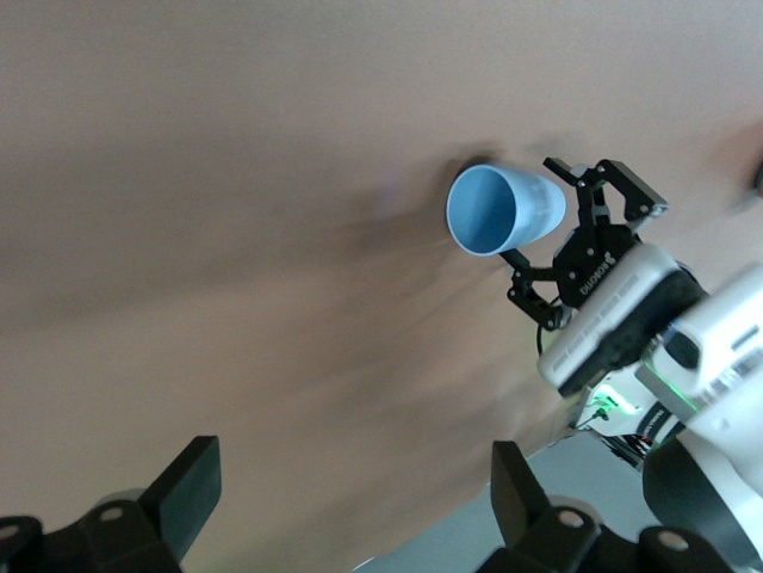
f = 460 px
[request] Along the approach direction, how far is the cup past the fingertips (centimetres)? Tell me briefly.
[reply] Still 29.8 cm.
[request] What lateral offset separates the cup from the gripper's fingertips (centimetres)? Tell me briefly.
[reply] 12.2 cm to the right, more or less.
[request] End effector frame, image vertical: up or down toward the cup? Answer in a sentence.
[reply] Move up in the image.
